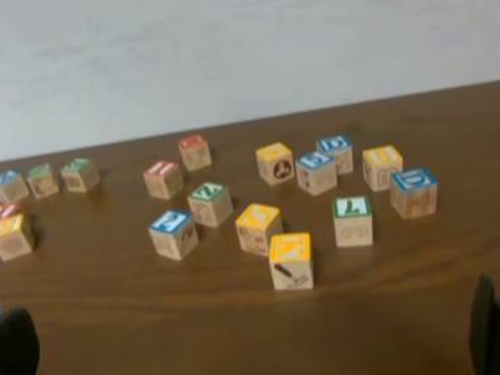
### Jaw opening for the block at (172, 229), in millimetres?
39 millimetres

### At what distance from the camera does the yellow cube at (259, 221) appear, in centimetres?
36.1 centimetres

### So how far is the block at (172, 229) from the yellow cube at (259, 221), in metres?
0.077 metres

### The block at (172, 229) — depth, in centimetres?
37.3 centimetres

